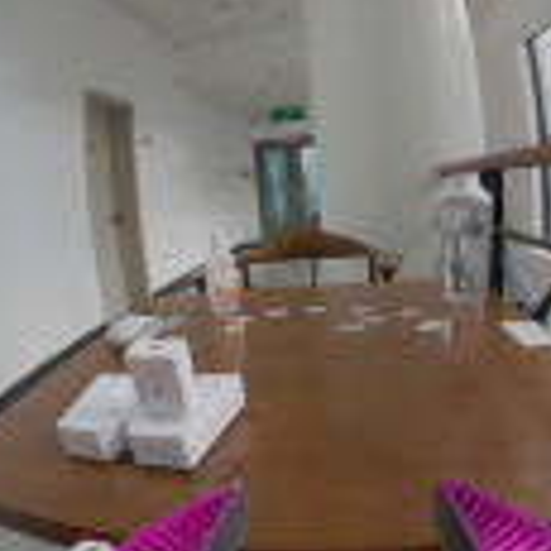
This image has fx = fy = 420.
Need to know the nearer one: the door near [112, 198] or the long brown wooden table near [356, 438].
The long brown wooden table sits closer.

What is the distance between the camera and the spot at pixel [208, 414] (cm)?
It's roughly 31.7cm from the lens.

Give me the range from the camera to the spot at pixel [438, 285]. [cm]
It's about 77.1cm away.

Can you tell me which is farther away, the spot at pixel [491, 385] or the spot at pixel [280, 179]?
The spot at pixel [280, 179], by depth.

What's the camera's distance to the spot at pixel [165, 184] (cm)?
Roughly 463.4cm from the viewpoint.

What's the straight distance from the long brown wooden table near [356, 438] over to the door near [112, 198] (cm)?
Just about 395.8cm.

